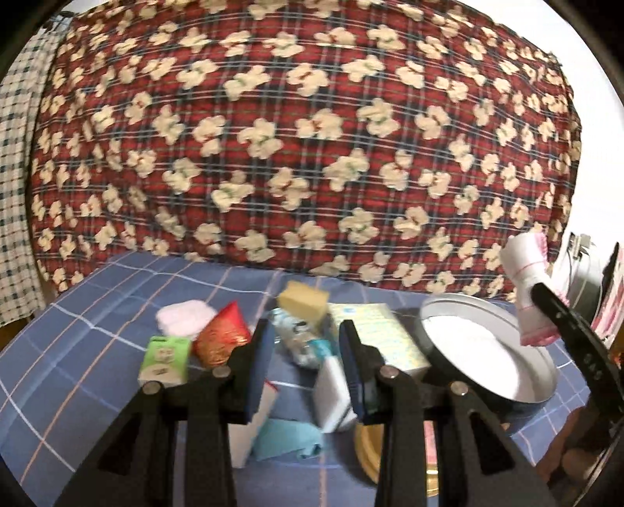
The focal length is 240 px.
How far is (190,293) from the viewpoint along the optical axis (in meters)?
0.366

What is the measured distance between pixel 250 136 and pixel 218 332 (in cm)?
31.8

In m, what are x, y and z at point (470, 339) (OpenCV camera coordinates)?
(0.299, 0.132, 0.343)

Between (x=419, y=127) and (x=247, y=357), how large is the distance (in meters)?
0.457

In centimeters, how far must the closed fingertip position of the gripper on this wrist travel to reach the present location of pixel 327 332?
18.5

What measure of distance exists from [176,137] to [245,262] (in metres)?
0.293

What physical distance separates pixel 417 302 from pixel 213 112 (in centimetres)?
55.0

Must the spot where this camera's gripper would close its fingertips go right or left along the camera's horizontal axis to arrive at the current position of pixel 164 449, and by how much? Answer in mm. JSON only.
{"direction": "left", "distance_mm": 41}

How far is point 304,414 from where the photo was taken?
20.7 centimetres

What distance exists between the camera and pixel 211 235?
449 mm

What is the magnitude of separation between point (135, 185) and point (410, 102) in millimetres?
568

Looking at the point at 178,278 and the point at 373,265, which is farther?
the point at 373,265

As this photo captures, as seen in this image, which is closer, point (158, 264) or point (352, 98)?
point (352, 98)

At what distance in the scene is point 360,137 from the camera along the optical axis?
1.188 feet

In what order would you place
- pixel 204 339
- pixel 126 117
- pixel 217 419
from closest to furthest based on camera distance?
pixel 217 419
pixel 204 339
pixel 126 117

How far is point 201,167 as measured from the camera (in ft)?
1.252

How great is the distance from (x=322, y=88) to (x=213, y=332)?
40.6 cm

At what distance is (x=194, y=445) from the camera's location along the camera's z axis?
44mm

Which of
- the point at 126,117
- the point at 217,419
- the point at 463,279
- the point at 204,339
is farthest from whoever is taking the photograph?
the point at 463,279

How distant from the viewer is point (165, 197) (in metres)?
0.403

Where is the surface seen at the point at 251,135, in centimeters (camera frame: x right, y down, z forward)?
(-9.2, -22.6, 35.8)

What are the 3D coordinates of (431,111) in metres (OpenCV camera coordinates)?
(0.238, -0.291, 0.331)

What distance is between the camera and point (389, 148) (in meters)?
0.370

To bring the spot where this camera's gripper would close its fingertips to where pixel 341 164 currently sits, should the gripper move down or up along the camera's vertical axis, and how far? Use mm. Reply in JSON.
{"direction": "up", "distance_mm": 212}

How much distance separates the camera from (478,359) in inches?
11.61

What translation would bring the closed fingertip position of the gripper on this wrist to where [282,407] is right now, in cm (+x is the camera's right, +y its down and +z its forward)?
(-2.3, 10.8, 8.1)

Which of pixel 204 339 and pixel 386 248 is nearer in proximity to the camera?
pixel 204 339
